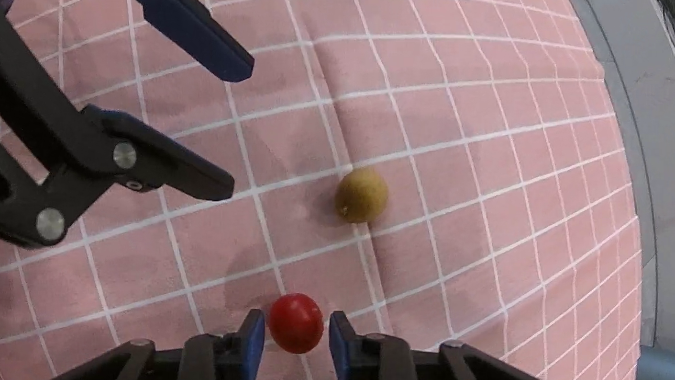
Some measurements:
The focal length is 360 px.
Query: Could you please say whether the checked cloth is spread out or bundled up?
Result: Spread out
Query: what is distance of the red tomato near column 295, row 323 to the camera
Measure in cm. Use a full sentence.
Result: The depth of the red tomato near column 295, row 323 is 15.8 cm.
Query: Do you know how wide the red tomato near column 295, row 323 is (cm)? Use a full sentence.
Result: The true width of the red tomato near column 295, row 323 is 2.6 cm.
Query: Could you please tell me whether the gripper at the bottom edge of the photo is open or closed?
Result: Open, with its fingers apart
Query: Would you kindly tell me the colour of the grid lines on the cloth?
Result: White
